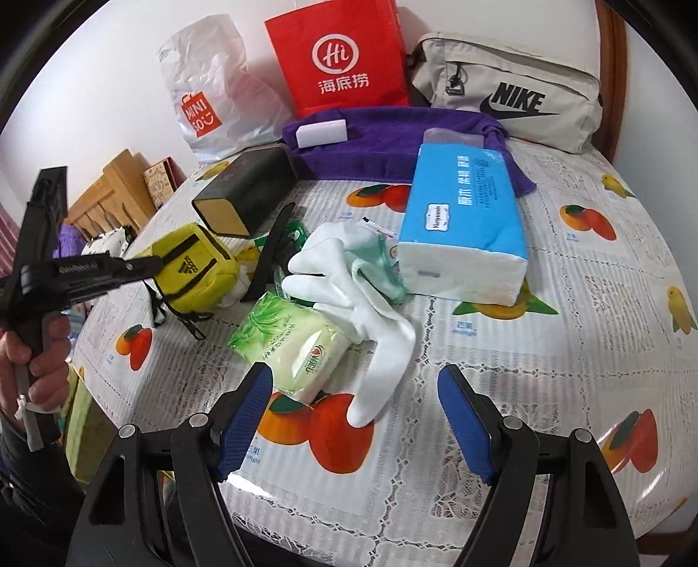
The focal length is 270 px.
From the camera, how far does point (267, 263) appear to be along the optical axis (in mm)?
239

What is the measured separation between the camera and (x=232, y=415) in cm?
7.4

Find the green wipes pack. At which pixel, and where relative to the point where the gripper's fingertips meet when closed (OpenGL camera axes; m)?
(296, 345), offset (-0.038, 0.006, -0.036)

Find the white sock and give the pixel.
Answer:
(370, 323)

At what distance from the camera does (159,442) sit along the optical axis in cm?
6.0

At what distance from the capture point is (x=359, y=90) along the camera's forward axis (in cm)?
39.3

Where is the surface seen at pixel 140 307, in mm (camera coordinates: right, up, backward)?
(-279, -13, -269)

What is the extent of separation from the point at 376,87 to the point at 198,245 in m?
0.41

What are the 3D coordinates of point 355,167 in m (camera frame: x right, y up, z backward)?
(0.001, 0.158, -0.303)

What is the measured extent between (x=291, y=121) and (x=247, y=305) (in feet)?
1.48

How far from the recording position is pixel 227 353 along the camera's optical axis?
205 millimetres

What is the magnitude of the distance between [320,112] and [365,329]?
18.29 inches

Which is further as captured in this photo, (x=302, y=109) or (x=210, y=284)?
(x=302, y=109)

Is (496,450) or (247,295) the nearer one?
(496,450)

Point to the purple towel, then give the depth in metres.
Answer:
(392, 134), 0.378 metres

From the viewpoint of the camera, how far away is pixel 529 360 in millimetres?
154

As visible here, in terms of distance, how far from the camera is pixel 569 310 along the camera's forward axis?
166 mm

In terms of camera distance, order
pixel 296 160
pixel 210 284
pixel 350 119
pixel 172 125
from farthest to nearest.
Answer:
pixel 172 125, pixel 350 119, pixel 296 160, pixel 210 284

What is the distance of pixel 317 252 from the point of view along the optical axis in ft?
0.64

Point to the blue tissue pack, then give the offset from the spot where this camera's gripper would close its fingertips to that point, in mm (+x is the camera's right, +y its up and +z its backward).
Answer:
(462, 227), offset (68, 81, -29)

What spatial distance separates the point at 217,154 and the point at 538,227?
23.96 inches
